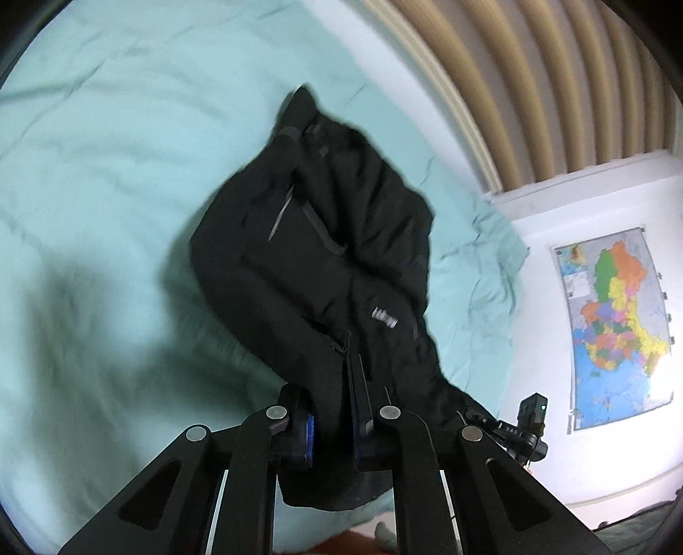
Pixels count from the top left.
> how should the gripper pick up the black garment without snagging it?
pinch a loose fold of the fabric gently, keeping clear of the zippers, and lift slowly.
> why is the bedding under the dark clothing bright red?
it isn't red, the bedding is a pale blue-green colour.
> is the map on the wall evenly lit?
no, there's a bright washed-out glare spot near its lower right side.
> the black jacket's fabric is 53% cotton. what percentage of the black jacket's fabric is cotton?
the black jacket's fabric is 53% cotton.
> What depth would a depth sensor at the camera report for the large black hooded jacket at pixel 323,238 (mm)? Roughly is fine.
About 355 mm from the camera.
